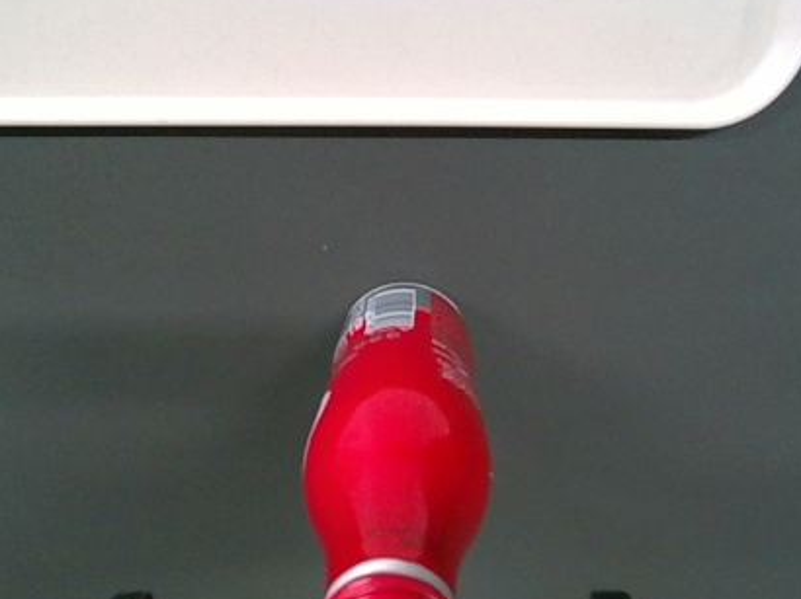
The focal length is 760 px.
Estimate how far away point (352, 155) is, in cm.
28.2
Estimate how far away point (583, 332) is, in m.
0.31
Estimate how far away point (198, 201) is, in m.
0.29
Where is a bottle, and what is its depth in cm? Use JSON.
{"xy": [397, 475], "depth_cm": 17.9}
